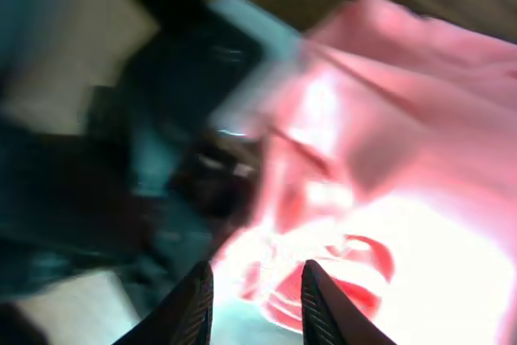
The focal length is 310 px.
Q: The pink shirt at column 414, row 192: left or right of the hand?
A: right
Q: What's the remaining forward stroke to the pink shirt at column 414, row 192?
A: 10.4 cm
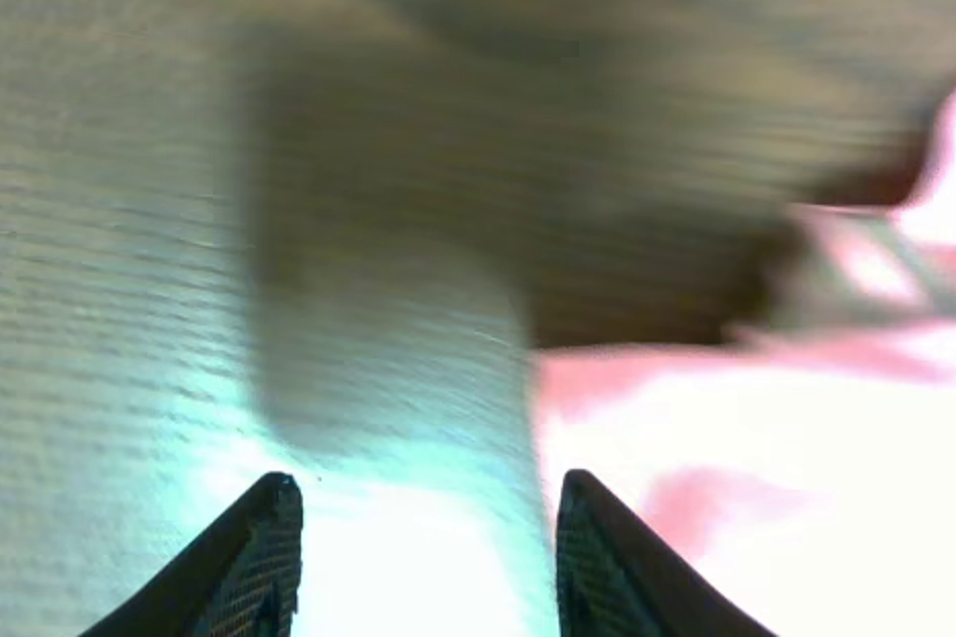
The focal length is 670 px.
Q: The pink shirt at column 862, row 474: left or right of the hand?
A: right
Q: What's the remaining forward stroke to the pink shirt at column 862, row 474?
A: 3.7 cm
